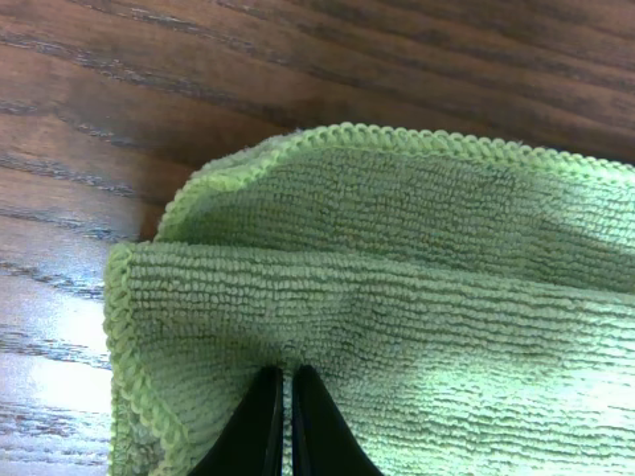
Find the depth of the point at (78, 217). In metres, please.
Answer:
0.084 metres
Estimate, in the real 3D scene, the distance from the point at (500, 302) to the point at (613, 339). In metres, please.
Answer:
0.032 metres
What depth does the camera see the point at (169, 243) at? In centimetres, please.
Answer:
8.2 centimetres
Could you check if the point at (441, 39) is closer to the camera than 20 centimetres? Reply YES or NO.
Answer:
YES
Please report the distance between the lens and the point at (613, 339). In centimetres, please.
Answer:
10.6 centimetres
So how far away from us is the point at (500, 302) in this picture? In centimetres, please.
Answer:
9.8 centimetres
